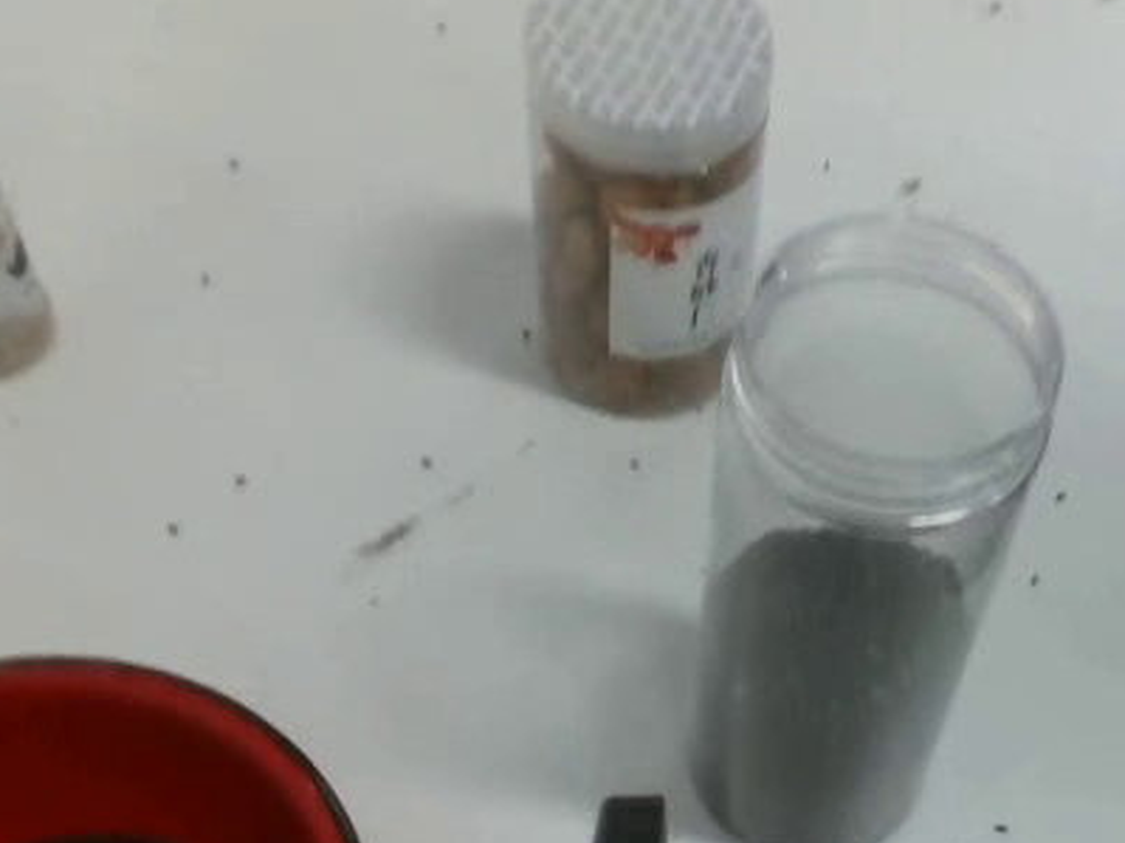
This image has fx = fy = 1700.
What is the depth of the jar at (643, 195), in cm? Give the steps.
Real size ≈ 6.0 cm
Edge pixels: (534, 195), (757, 195)
Size in pixels = 757 - 534 = 223 px
Depth = focal length · real size / size in pixels = 1700 · 6.0 / 223 = 45.7 cm
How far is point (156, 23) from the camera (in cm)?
59.2
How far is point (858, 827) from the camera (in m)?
0.437
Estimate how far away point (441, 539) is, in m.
0.495
